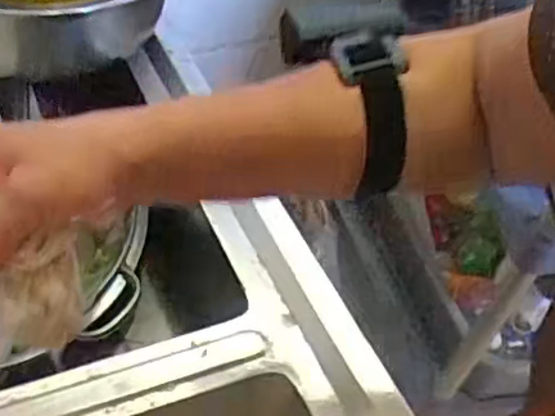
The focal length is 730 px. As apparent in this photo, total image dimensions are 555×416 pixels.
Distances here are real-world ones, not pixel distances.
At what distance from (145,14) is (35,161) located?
394mm

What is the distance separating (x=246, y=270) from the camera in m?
0.628

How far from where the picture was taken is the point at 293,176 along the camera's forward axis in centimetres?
42.6

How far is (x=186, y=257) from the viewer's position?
2.667 ft

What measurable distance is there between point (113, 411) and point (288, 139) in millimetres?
254

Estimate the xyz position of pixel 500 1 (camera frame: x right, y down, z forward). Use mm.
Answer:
(341, -324, 1240)

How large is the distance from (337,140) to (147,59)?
418 mm

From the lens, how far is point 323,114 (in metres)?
0.408

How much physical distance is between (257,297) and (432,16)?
0.726 m

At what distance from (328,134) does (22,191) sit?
0.168m

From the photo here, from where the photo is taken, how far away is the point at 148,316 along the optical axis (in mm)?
840

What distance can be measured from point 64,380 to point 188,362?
0.096 metres

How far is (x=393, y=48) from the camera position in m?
0.427

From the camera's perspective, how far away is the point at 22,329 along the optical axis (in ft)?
1.276

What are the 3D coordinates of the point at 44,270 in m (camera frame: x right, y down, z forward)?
(-0.125, 0.034, 0.380)

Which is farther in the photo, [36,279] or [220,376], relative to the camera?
[220,376]

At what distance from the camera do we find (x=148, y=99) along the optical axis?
0.834 metres

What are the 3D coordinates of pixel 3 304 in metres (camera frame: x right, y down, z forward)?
(-0.146, 0.052, 0.375)

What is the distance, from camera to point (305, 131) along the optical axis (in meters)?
0.410
